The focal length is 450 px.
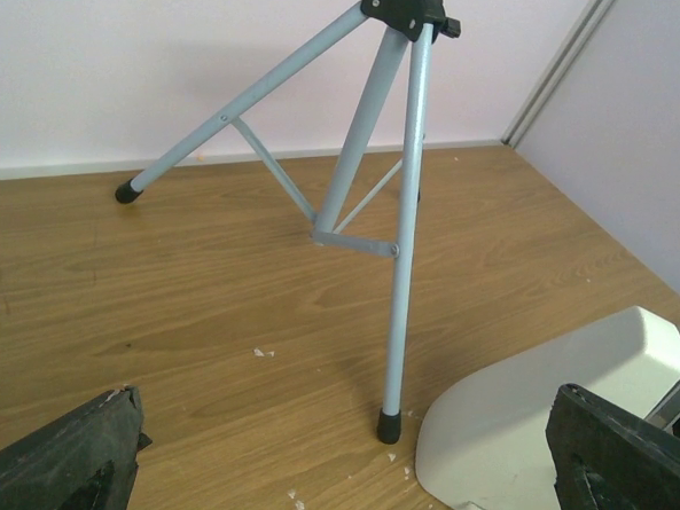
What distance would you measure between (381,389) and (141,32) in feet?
1.317

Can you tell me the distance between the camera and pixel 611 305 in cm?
60.0

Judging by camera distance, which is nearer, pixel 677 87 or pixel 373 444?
pixel 373 444

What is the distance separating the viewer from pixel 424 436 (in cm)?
36.1

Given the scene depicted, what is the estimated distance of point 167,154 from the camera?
1.341 feet

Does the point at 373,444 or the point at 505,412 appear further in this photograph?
the point at 373,444

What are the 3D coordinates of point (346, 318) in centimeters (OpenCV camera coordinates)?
(0.7, 6.2, 44.1)

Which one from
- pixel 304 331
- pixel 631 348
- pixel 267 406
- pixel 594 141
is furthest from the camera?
pixel 594 141

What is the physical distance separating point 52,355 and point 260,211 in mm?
251

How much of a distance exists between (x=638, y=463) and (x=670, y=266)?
0.818 m

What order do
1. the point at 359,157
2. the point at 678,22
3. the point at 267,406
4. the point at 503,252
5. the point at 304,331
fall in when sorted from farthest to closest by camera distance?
the point at 678,22 → the point at 503,252 → the point at 304,331 → the point at 359,157 → the point at 267,406

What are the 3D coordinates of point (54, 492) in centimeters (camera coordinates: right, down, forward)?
(-4.4, 3.7, 6.9)

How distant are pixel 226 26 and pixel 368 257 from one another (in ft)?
0.943

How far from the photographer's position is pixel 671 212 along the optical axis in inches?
27.83

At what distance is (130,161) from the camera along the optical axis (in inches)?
20.08

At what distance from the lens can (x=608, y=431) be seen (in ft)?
0.240

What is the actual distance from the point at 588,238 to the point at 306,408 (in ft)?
1.856

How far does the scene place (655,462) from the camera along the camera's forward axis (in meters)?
0.063

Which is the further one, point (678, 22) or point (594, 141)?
point (594, 141)

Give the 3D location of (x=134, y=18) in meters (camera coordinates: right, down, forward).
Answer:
(-0.190, -0.219, 0.412)

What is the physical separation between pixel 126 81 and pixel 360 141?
25.7 centimetres

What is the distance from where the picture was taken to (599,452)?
7.6 centimetres

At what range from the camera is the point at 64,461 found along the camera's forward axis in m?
0.071
